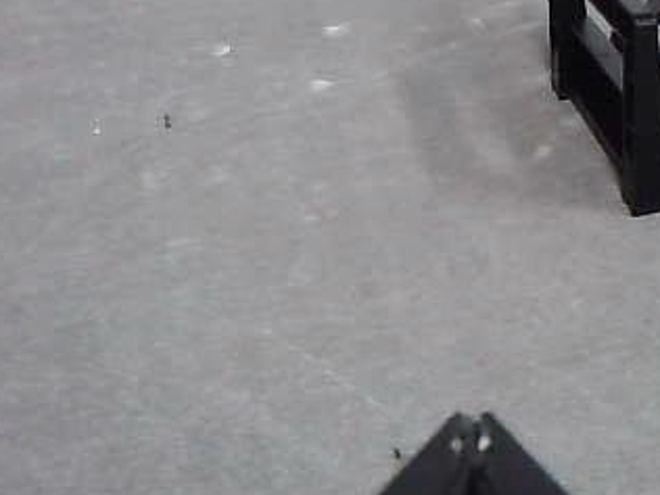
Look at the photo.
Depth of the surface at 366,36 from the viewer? 53.1 centimeters.
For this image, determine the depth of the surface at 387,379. 30.0 centimeters.
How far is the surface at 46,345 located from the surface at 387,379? 12.3 centimeters.
